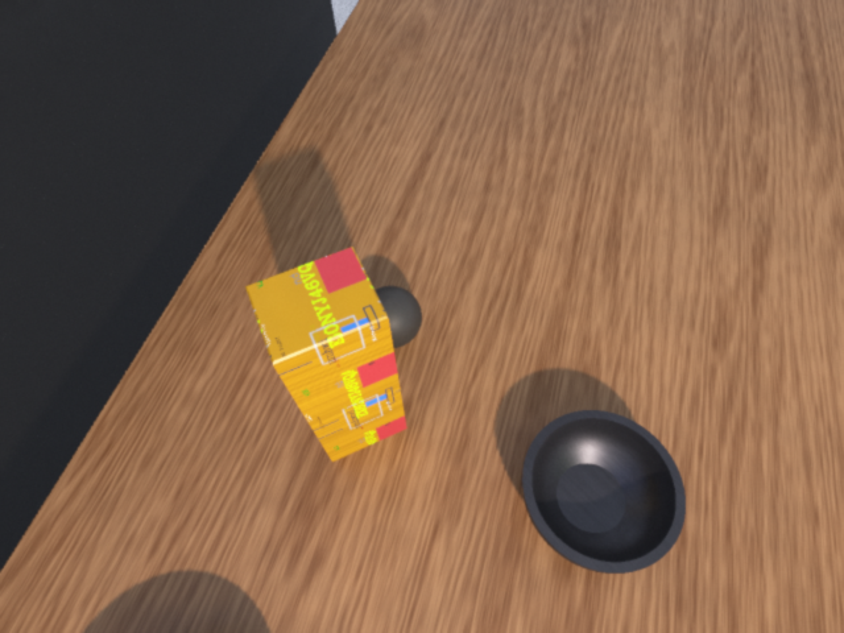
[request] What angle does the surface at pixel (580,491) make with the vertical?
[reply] 90°
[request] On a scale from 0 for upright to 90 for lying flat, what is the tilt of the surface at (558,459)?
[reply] 53°
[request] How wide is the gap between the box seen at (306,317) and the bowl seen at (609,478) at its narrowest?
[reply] 0.07 m
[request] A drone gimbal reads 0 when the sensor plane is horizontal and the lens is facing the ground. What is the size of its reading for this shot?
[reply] 31°
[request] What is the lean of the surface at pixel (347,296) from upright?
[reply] 90°
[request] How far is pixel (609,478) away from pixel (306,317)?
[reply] 0.20 m
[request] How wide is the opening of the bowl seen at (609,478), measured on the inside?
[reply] 0.07 m
